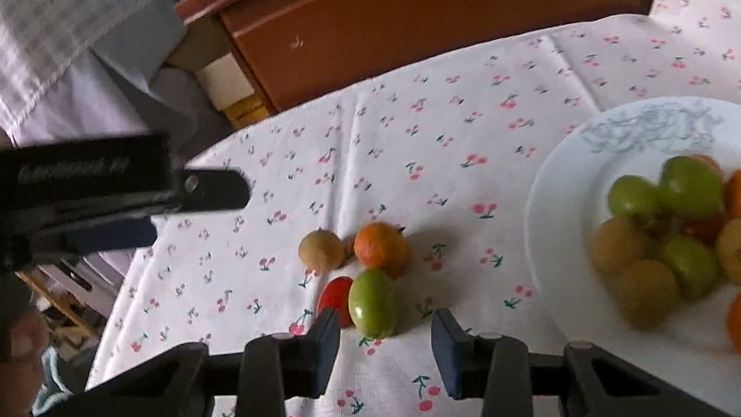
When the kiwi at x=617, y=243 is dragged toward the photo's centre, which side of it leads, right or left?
left

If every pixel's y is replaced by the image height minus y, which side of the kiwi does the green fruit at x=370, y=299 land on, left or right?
left

